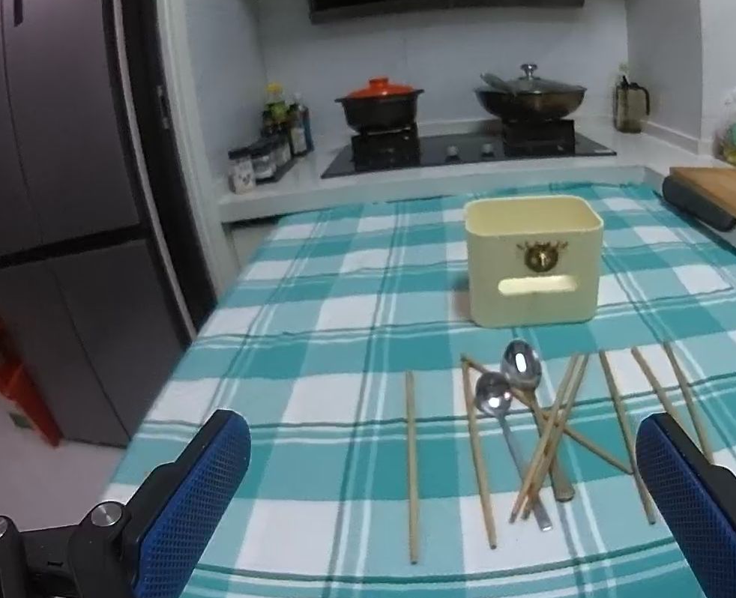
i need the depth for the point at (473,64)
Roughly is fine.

Approximately 1.36 m.

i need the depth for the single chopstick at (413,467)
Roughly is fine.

Approximately 0.38 m.

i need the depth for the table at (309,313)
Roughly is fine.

Approximately 0.65 m.

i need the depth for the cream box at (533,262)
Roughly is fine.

Approximately 0.49 m.

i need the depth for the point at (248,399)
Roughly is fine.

Approximately 0.50 m.

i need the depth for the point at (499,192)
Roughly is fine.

Approximately 0.97 m.

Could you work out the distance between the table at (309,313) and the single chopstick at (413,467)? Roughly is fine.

Approximately 0.32 m.

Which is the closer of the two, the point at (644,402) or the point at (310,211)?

The point at (644,402).

